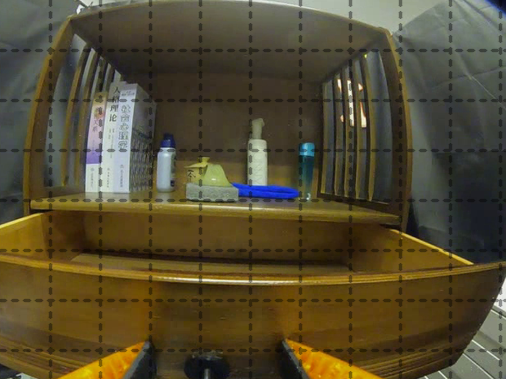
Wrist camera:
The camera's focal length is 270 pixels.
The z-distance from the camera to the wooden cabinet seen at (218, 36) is 449 mm.
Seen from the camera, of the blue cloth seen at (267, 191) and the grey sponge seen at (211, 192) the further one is the blue cloth.
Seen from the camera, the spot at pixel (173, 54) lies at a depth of 522 mm.
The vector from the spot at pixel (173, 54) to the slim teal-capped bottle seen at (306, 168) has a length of 428 mm.
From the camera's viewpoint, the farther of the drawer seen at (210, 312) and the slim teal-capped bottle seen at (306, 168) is the slim teal-capped bottle.
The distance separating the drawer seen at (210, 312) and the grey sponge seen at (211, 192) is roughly 248 mm.
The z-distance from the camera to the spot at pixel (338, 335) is 140 mm.
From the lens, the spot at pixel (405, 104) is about 349 mm away.
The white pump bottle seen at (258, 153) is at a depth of 588 mm.
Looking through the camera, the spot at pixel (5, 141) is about 619 mm away.
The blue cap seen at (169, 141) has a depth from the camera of 531 mm.
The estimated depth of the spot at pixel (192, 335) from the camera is 128 mm.
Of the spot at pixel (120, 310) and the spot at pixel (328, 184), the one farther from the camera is the spot at pixel (328, 184).
